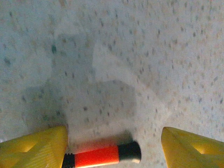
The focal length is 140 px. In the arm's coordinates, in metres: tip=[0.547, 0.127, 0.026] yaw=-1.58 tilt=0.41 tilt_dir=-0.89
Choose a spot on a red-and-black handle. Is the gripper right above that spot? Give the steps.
Red-and-black handle: at (102, 156)
Where the gripper would land: (109, 125)
Error right in the image ≈ -0.009 m
Error up in the image ≈ -0.017 m
Image right, in the arm's axes = (cos(yaw), sin(yaw)) = (cos(-1.58), sin(-1.58)) = (-0.009, -1.000)
Image up, in the arm's axes = (-sin(yaw), cos(yaw)) = (1.000, -0.009)
Move = error right × image right + error up × image up = -0.009 × (-0.009, -1.000) + (-0.017) × (1.000, -0.009) = (-0.017, 0.009) m
Goal = tip + move = (0.547, 0.127) + (-0.017, 0.009) = (0.530, 0.136) m
Distance to move = √((-0.017)² + 0.009²) = 0.019 m
Lined up (within 0.02 m)? 0.019 < 0.02, so yes
